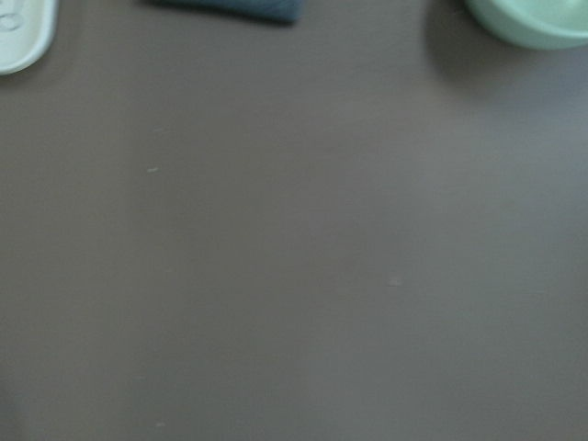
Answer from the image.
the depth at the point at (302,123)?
about 30 cm
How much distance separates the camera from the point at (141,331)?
about 30 cm
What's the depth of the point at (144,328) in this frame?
about 30 cm
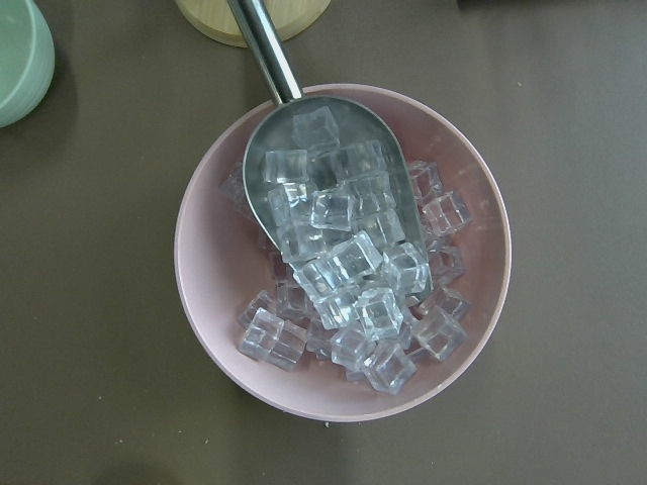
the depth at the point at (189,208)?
about 29 cm
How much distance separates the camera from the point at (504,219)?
about 26 cm
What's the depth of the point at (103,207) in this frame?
about 40 cm
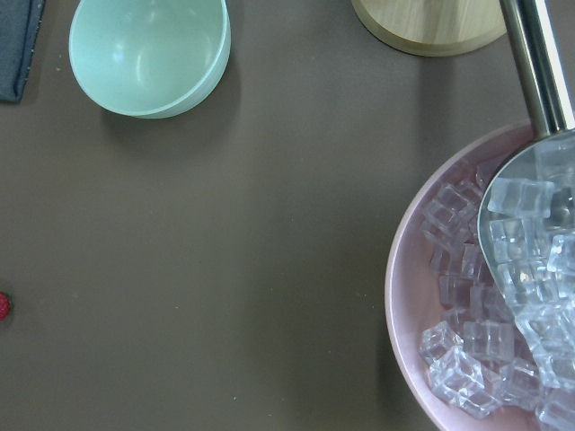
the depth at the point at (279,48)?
about 36 cm
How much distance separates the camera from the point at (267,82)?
about 36 cm
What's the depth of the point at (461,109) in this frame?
about 33 cm
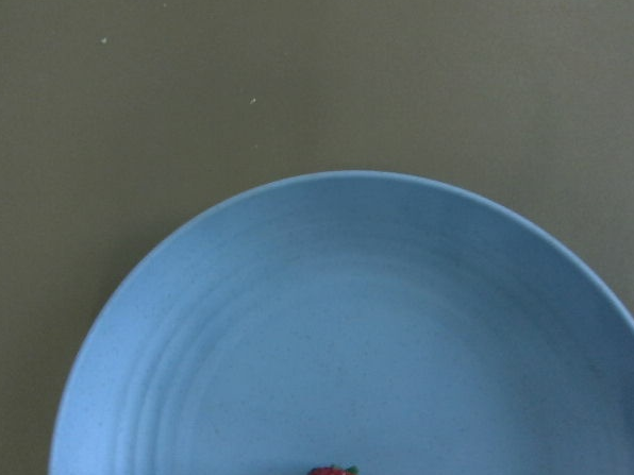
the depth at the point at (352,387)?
about 20 cm
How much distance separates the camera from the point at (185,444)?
about 20 cm
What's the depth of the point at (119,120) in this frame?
about 24 cm
